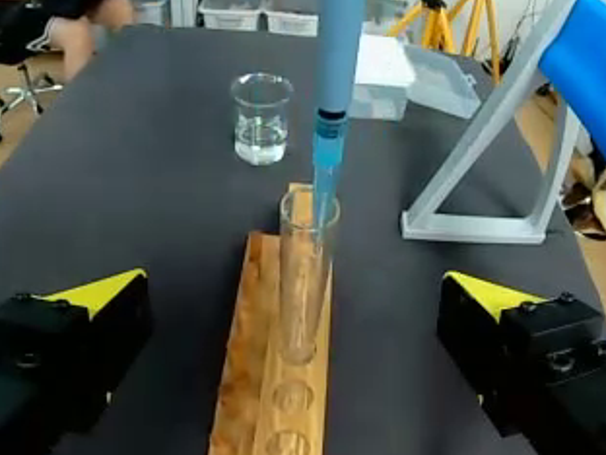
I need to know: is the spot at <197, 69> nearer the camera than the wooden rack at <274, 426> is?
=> No.
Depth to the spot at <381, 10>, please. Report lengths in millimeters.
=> Around 1913 mm.
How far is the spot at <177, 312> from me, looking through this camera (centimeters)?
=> Around 32.8 cm.
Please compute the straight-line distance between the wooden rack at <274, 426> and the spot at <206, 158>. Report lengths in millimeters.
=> Around 325 mm.
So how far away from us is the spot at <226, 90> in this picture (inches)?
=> Around 21.4 in.
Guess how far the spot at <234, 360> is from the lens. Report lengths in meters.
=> Around 0.294 m.
